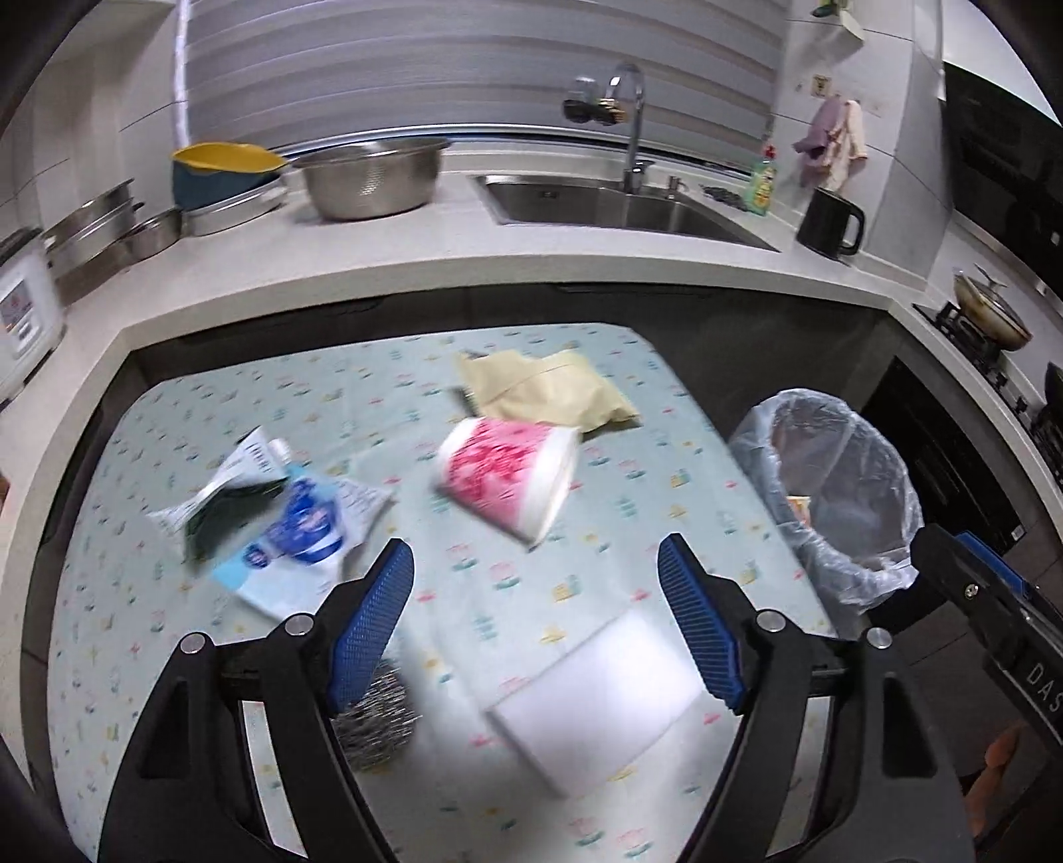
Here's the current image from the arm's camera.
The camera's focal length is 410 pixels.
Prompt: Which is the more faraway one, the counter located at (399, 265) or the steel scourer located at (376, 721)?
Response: the counter

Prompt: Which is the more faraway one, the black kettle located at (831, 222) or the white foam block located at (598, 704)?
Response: the black kettle

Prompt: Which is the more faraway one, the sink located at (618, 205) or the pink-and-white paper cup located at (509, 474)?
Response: the sink

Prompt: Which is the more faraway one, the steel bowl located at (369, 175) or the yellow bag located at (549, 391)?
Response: the steel bowl

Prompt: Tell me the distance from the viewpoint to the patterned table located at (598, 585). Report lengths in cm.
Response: roughly 25.0 cm

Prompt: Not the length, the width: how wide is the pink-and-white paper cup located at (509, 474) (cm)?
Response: roughly 9.5 cm

